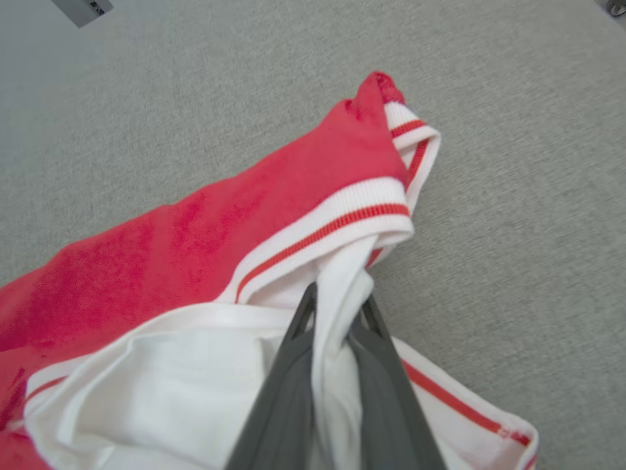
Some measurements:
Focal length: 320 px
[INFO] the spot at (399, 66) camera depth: 18.0 centimeters
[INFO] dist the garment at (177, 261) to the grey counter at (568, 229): 18.3 centimeters
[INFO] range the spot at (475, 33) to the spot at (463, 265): 13.9 centimeters
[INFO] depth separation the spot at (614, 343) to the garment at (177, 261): 4.4 centimeters
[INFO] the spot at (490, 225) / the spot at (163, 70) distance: 22.7 centimeters
